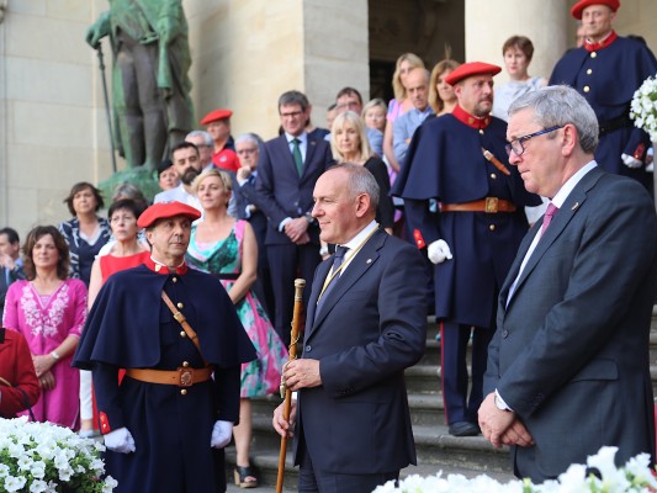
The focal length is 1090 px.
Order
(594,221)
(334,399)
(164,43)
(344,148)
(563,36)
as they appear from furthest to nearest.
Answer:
1. (164,43)
2. (563,36)
3. (344,148)
4. (334,399)
5. (594,221)

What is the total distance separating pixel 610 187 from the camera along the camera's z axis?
11.1ft

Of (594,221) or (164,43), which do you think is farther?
(164,43)

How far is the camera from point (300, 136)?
27.2 ft

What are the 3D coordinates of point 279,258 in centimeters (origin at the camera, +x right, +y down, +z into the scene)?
(-37, 9, 812)

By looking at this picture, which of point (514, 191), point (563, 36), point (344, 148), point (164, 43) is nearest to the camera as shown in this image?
point (514, 191)

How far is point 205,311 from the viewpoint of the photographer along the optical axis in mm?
5378

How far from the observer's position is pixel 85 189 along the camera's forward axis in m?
8.68

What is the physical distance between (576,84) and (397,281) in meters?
4.00

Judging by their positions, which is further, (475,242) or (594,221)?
(475,242)

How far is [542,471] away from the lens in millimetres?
3368

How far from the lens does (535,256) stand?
3507mm

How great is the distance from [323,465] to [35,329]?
396cm

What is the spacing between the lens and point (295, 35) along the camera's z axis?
11981 millimetres

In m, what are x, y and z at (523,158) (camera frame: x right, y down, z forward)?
(0.63, -0.28, 3.51)

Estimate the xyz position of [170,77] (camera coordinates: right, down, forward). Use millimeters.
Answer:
(-1824, -1959, 12591)

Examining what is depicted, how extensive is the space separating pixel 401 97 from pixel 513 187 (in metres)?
3.17

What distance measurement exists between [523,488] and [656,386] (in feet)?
13.0

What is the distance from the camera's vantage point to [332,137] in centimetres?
774

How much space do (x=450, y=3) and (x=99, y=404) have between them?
13.5 m

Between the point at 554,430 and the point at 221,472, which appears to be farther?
the point at 221,472

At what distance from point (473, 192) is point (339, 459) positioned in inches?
102

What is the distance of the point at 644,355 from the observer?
11.1ft
